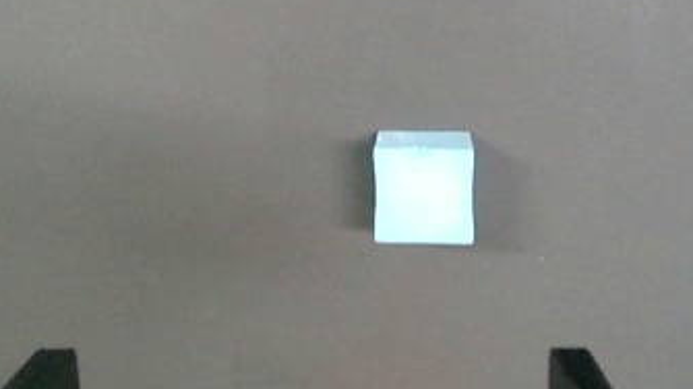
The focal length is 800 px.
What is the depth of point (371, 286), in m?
0.563
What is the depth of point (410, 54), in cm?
53.6
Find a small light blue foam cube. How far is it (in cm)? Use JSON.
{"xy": [420, 168], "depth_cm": 48.8}
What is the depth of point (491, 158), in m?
0.542
